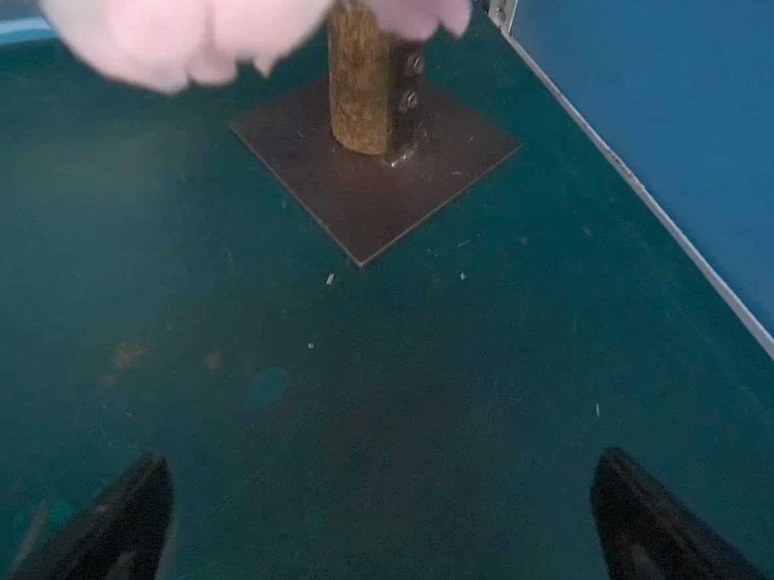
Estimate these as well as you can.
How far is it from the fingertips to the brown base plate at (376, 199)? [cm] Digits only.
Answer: 19.5
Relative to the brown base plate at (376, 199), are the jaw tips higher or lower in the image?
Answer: lower
